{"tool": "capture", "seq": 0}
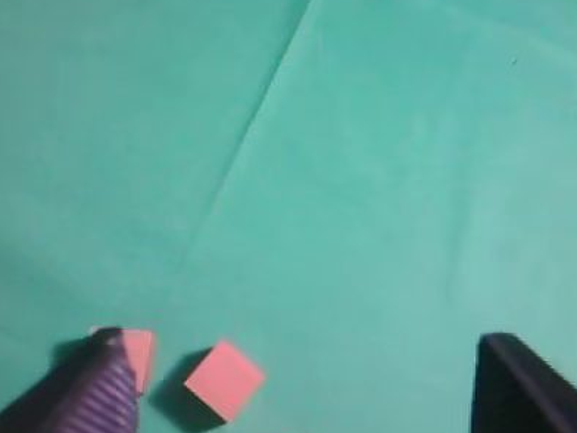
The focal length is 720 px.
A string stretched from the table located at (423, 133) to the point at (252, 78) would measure 112 mm.
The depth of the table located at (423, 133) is 446 mm.
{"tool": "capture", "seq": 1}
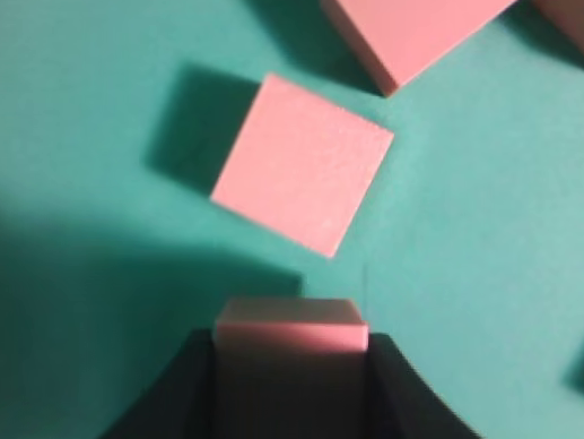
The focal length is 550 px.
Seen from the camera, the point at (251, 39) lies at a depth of 146 mm.
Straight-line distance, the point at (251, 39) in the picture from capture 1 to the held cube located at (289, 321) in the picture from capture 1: 78 mm.
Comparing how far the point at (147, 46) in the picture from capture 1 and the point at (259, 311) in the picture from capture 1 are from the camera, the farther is the point at (147, 46) in the picture from capture 1.
